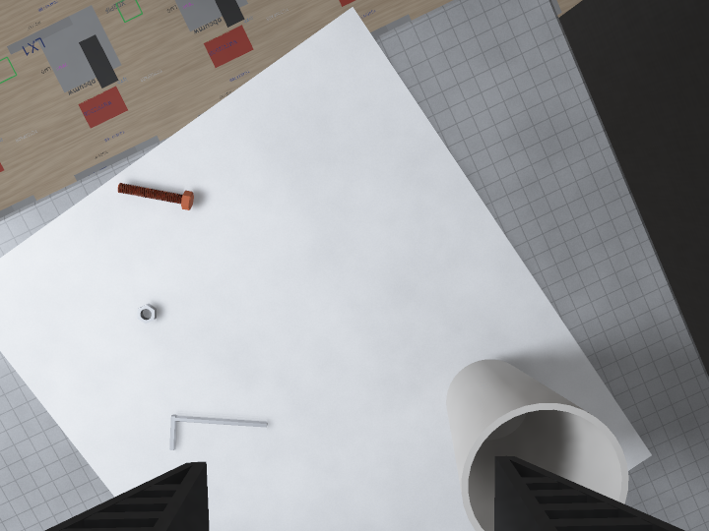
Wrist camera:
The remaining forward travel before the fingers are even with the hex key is 256 millimeters.
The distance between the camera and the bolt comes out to 393 millimeters.
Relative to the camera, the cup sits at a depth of 405 millimeters.
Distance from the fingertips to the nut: 282 millimeters.
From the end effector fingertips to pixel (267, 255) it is 265 millimeters.
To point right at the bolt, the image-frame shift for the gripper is up.
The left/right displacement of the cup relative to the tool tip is 101 millimeters to the right.
